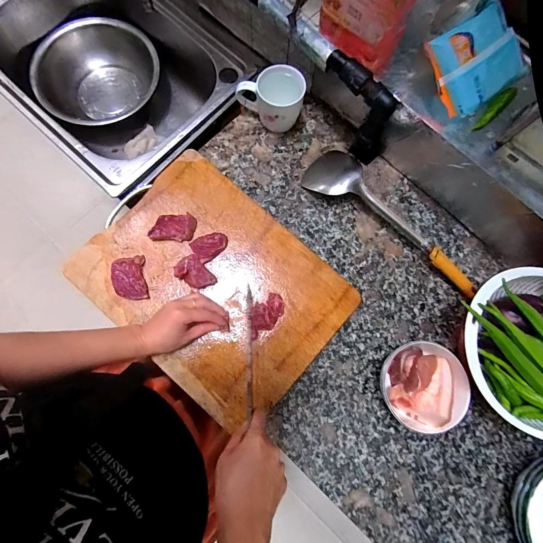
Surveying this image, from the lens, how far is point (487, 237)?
0.559 m

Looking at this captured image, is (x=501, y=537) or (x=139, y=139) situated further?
(x=139, y=139)

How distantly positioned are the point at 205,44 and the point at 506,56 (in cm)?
52.3

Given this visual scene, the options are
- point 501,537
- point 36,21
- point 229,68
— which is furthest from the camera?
point 36,21

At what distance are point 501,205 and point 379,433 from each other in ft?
1.482

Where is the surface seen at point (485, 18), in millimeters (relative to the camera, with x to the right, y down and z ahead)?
(273, -324, 404)

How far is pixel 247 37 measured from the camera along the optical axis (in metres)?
0.610

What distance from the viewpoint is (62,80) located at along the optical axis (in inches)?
29.45

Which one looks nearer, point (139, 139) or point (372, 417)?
point (372, 417)

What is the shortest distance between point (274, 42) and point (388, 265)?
439mm

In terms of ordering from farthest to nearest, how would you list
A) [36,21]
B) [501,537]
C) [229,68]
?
[36,21] → [229,68] → [501,537]

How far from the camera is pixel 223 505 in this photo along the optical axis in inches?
11.64

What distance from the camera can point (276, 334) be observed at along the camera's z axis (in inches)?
19.63

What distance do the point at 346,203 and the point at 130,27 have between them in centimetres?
66.4

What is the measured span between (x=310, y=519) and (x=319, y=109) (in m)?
1.389

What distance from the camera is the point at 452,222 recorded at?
0.566 m

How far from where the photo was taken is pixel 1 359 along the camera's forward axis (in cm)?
34.4

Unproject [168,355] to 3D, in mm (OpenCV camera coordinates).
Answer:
(-158, 129, 484)

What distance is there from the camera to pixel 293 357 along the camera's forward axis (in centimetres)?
49.2

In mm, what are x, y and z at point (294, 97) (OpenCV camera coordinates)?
(36, -280, 508)

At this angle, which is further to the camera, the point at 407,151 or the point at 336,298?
the point at 407,151

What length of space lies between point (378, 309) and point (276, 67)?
0.435 metres

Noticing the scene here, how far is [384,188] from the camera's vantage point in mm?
575
